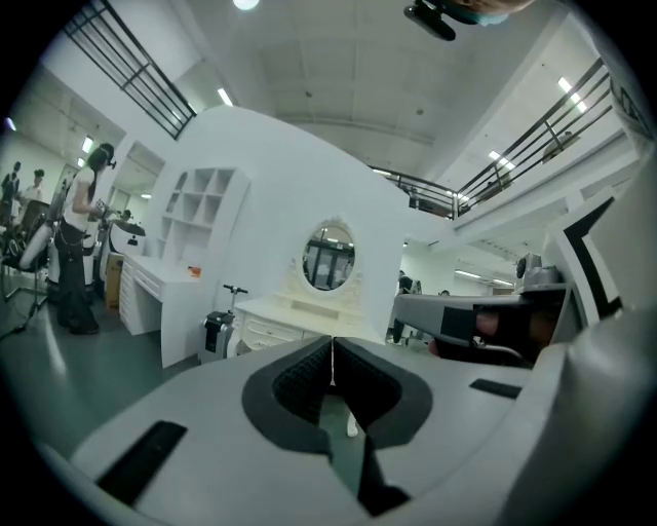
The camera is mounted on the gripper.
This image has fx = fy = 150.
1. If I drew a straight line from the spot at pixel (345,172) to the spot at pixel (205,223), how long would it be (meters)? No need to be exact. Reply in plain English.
Approximately 1.5 m.
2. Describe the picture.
A fisheye view past a pale gripper with black jaws shows a large white room with a mirrored vanity, a desk with shelves, upper railings and a person standing on the left.
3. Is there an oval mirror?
Yes, on the vanity.
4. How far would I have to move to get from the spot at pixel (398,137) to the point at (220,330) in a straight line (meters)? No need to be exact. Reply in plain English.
Best guess: 6.4 m.
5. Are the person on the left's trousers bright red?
No, they're dark.
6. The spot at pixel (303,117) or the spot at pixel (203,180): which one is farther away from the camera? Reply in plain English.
That's the spot at pixel (303,117).
